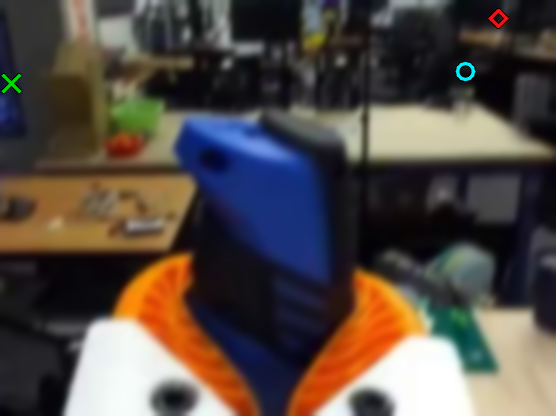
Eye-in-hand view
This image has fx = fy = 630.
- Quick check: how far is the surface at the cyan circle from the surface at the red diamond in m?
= 0.88
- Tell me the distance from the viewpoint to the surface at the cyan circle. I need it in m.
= 5.13
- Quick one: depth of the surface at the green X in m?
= 1.75
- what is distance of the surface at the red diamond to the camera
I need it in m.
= 5.64
